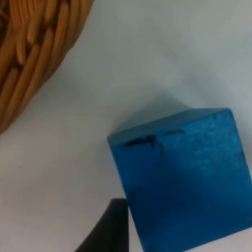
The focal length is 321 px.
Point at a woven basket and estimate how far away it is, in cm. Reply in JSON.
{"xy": [15, 68], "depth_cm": 10.3}
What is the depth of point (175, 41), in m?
0.172
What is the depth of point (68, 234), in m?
0.172
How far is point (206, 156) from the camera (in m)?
0.126
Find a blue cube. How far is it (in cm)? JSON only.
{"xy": [185, 181], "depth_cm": 12.6}
